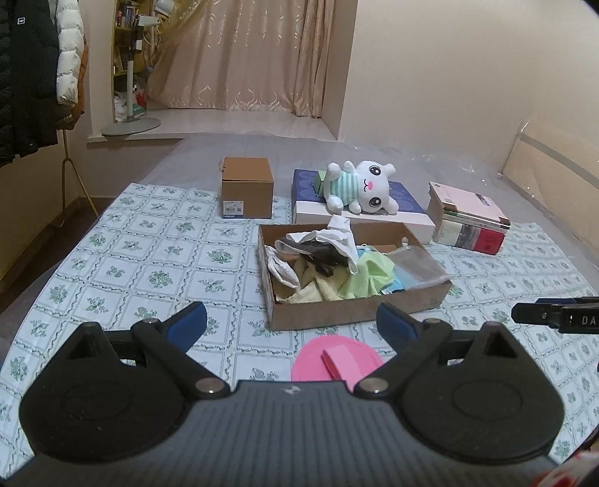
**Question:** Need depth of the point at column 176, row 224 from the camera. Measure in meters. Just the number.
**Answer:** 0.614

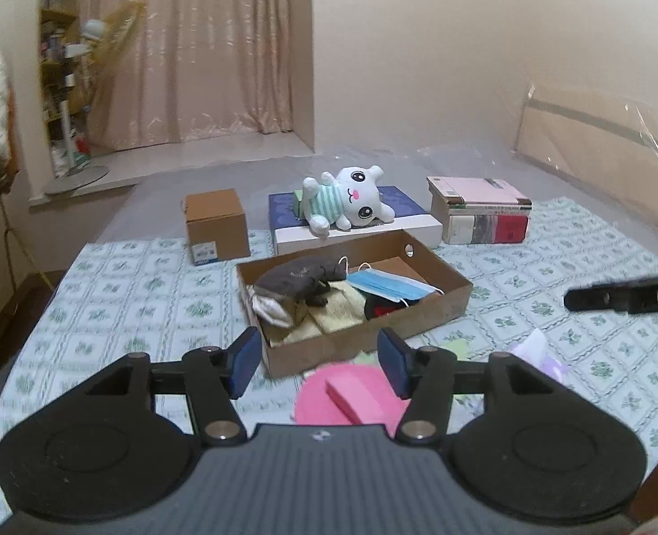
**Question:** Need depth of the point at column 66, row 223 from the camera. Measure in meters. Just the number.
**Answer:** 1.248

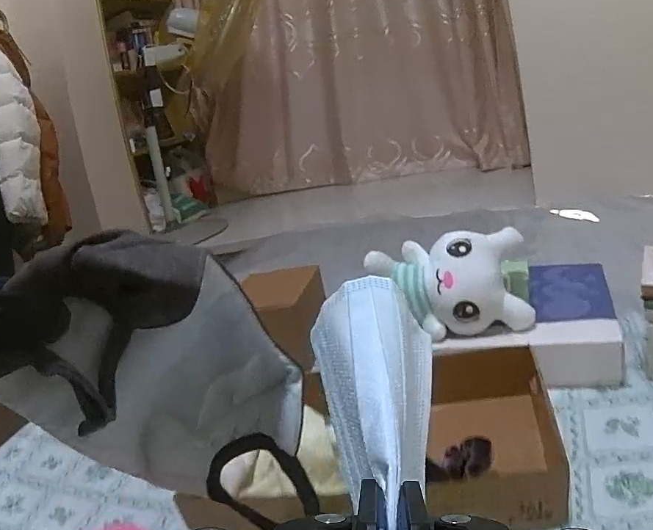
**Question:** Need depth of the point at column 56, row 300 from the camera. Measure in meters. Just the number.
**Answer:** 0.193

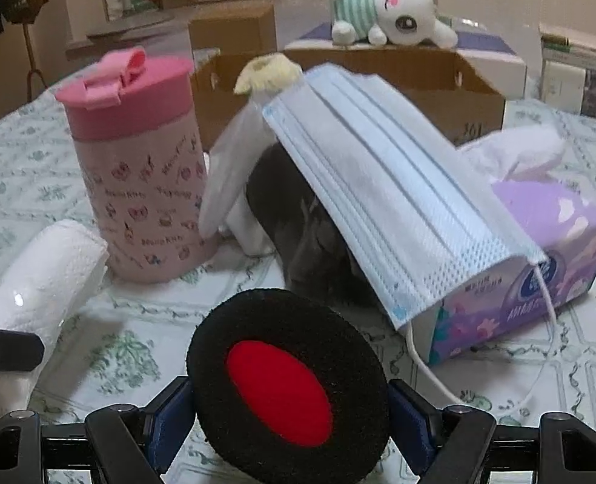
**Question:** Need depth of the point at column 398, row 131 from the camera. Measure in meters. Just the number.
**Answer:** 0.215

